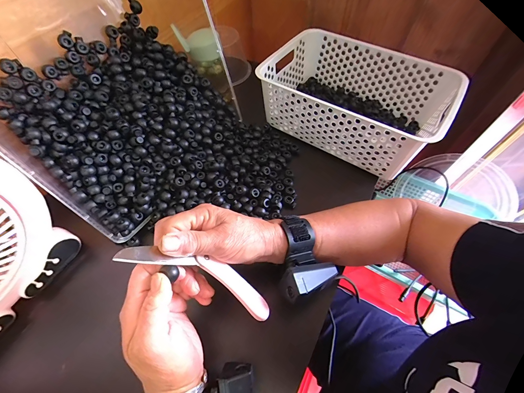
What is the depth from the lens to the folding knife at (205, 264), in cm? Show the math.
Opposite edges: (117, 251), (269, 314)
Actual span parallel to the image plane ≈ 15.7 cm
Span in pixels = √((269 - 117)² + (314 - 251)²) = 165 px
Focal length ≈ 250 px
Depth = focal length × actual span / span in pixels = 250 × 15.7 / 165 = 23.8 cm
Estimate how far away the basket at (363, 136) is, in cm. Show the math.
Opposite edges: (270, 55), (443, 136)
Actual span parallel to the image plane ≈ 35.4 cm
Span in pixels = √((443 - 270)² + (136 - 55)²) = 191 px
Depth = focal length × actual span / span in pixels = 250 × 35.4 / 191 = 46.3 cm
